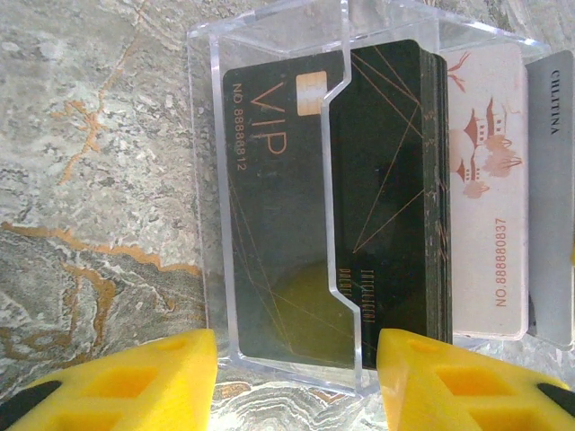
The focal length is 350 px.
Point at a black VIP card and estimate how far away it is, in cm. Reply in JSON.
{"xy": [269, 224], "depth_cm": 10.4}
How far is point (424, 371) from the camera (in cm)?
6.7
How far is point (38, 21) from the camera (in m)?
0.081
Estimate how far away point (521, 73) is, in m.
0.104
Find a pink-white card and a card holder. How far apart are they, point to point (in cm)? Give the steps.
Pink-white card: pixel (486, 180), depth ≈ 10.7 cm
Card holder: pixel (212, 180), depth ≈ 11.1 cm
Gap in the image plane ≈ 8.4 cm
Depth gap = 11.1 − 10.7 = 0.4 cm
Straight-line distance = √(gap in the image plane² + depth gap²) = √(8.4² + 0.4²) = 8.4 cm
